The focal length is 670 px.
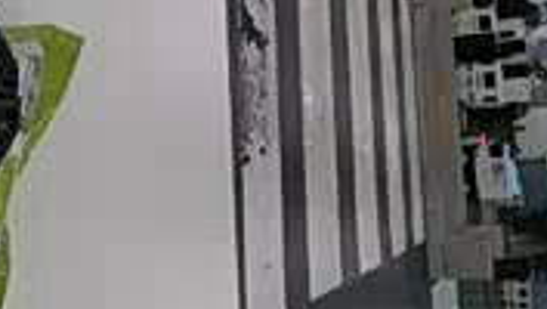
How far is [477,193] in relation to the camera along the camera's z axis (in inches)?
346.99

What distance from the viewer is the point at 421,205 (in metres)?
6.294

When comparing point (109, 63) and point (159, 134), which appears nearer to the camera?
point (109, 63)

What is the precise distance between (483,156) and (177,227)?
28.483 ft

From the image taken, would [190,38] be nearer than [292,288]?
Yes

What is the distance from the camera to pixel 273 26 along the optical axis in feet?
9.542

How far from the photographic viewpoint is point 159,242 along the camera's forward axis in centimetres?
49.6

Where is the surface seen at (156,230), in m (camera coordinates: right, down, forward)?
(-0.087, 0.055, 0.493)

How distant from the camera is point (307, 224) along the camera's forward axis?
3.198 m

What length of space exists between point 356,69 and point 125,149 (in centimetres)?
392.2

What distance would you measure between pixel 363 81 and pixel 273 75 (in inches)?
64.06

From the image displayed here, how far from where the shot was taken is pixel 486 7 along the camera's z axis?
29.073ft

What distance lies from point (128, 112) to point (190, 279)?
15.1cm

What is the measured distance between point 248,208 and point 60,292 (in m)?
2.183

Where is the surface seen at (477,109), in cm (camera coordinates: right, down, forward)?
(286.3, -65.3, 968.4)

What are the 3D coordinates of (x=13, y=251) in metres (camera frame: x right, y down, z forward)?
(-0.139, 0.052, 0.355)

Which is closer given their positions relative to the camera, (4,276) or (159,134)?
(4,276)

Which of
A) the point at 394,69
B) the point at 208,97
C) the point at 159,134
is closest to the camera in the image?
the point at 159,134

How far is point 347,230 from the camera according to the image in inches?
151.68

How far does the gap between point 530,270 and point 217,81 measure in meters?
14.130

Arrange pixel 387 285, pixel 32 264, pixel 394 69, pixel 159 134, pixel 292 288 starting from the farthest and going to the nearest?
pixel 394 69, pixel 387 285, pixel 292 288, pixel 159 134, pixel 32 264

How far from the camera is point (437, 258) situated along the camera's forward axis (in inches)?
253.88

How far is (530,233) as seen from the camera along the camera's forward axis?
44.963 ft
